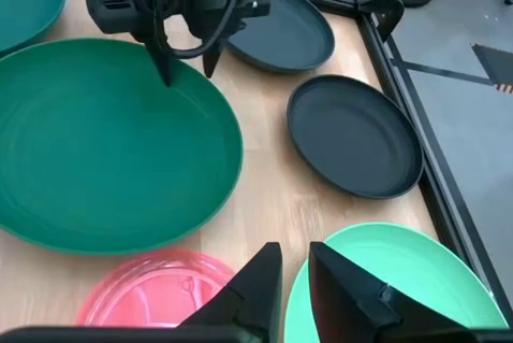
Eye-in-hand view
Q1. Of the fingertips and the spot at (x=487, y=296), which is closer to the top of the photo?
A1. the fingertips

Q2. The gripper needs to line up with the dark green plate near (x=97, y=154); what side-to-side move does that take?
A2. 0.174 m to the left

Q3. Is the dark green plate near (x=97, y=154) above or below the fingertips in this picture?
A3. above

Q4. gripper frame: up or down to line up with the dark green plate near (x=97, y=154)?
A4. down

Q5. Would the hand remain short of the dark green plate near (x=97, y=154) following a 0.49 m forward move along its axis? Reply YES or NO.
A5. NO

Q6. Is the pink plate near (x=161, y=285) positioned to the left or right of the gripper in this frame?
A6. left

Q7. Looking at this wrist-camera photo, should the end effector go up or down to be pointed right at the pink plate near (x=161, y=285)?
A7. down

